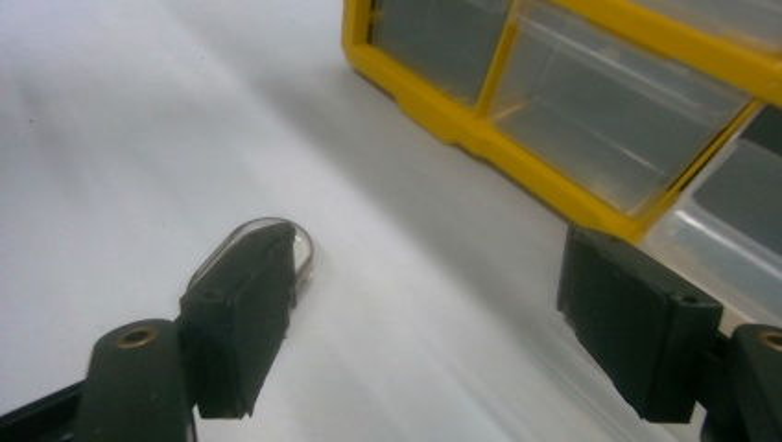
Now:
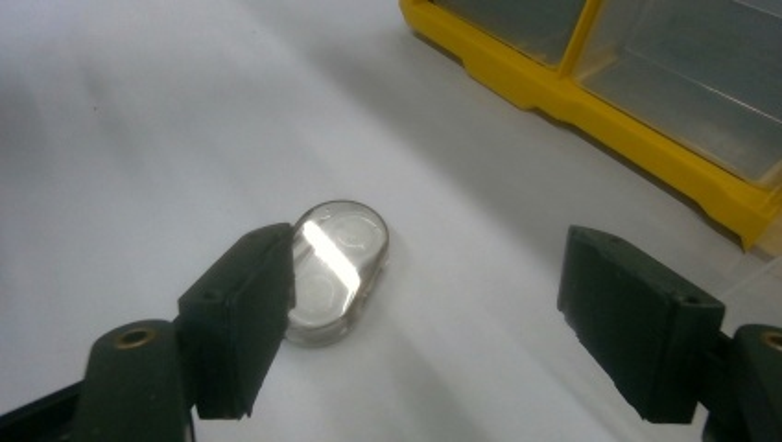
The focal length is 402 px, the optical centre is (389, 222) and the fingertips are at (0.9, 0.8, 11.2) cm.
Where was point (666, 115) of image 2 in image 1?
[561, 155]
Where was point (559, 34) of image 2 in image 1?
[477, 81]
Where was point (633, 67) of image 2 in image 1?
[538, 113]
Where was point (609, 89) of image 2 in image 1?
[517, 131]
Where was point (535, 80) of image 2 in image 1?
[456, 119]
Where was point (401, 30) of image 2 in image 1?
[341, 66]
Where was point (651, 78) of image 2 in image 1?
[550, 123]
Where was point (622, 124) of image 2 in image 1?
[526, 161]
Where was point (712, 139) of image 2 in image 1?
[596, 177]
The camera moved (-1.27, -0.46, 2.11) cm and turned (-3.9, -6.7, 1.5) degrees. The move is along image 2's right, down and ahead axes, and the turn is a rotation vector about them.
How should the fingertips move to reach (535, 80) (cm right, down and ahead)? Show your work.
Match in image 1: (456, 119)
Lens distortion: small
With the camera's turn undone = (456, 119) rotated by (3.9, 6.7, -1.5) degrees = (504, 84)
Disparity in x = 504 - 535 = -31 px
Pixels from centre = 504 - 389 = 115 px
Depth = (focal length * move right - pixels from centre * move ahead) / disparity = (402 * (-1.27) - 115 * 2.11) / (-31) = (-510.54 - 242.65) / (-31) = -753.19 / (-31) = 24.3 cm
Right of the camera = (x - centre x) * depth / focal length = (535 - 389) * 24.3 / 402 = 8.8 cm
Down from the camera = (y - centre y) * depth / focal length = (80 - 222) * 24.3 / 402 = -8.6 cm
From the fingertips = (right, down, depth) - fingertips = (8.8, -8.6, 24.3) - (0.9, 0.8, 11.2) = (7.9, -9.4, 13.1) cm
Would the fingertips close on that exact spot? no
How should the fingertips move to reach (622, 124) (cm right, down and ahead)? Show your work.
Match in image 1: (526, 161)
Lens distortion: small
With the camera's turn undone = (526, 161) rotated by (3.9, 6.7, -1.5) degrees = (581, 124)
Disparity in x = 581 - 622 = -41 px
Pixels from centre = 581 - 389 = 192 px
Depth = (focal length * move right - pixels from centre * move ahead) / disparity = (402 * (-1.27) - 192 * 2.11) / (-41) = (-510.54 - 405.12) / (-41) = -915.66 / (-41) = 22.3 cm
Right of the camera ~ 13.1 cm
Down from the camera ~ -5.5 cm
From the fingertips = (right, down, depth) - fingertips = (13.1, -5.5, 22.3) - (0.9, 0.8, 11.2) = (12.2, -6.3, 11.1) cm
Would the fingertips close on that exact spot? no
